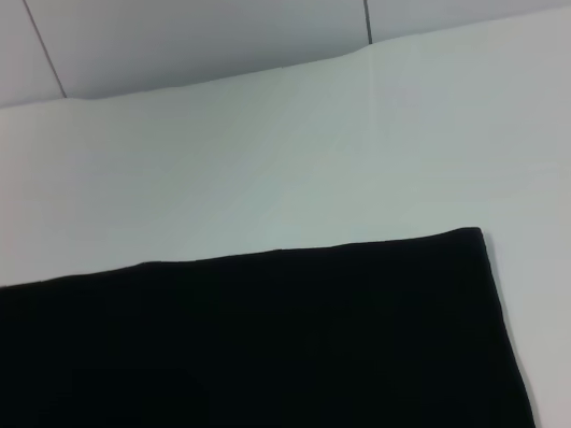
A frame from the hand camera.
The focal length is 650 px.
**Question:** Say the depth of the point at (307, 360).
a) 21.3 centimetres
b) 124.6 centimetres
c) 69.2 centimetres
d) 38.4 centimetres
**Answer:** d) 38.4 centimetres

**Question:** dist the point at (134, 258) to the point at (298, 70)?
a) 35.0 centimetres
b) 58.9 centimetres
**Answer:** a) 35.0 centimetres

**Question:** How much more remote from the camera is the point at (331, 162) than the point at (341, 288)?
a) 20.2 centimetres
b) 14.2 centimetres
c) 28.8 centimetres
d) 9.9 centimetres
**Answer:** b) 14.2 centimetres

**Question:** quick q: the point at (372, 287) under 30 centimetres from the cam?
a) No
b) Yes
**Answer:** a) No

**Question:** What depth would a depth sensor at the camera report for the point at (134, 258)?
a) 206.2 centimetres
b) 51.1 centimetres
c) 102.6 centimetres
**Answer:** b) 51.1 centimetres

